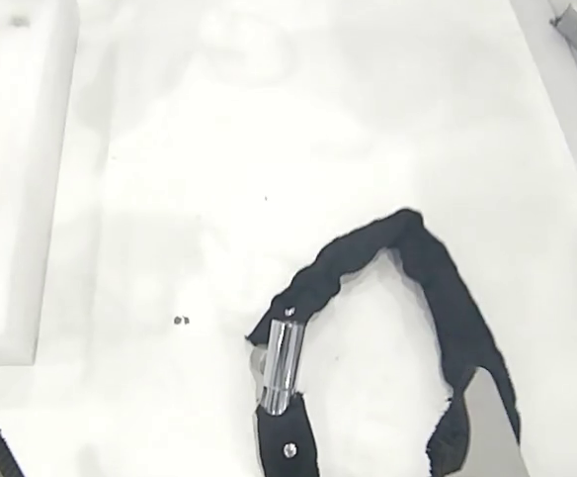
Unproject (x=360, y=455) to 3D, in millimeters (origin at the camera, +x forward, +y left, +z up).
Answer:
(252, -41, -118)

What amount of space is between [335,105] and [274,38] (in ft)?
0.271

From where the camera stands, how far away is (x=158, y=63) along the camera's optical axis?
393mm

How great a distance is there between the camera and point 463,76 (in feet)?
1.388

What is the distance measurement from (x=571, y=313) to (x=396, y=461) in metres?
0.157

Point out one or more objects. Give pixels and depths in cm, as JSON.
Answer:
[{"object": "worktop", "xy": [325, 72], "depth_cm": 40.7}, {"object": "lock", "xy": [284, 360], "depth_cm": 24.0}]

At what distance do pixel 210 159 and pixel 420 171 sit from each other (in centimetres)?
14.8

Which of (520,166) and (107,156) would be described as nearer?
(107,156)

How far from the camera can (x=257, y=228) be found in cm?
32.3

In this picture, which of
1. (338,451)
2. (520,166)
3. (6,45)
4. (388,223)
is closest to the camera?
(338,451)

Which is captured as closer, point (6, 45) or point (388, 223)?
point (388, 223)

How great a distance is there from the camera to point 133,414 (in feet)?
0.803

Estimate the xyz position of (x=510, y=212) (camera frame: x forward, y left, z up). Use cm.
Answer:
(35.9, -15.2, 1.6)

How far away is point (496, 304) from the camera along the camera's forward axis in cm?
31.8

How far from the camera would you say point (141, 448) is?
9.24 inches

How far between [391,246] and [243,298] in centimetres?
10.1

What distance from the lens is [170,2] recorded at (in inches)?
16.96

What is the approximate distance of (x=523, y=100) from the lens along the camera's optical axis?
0.418 meters
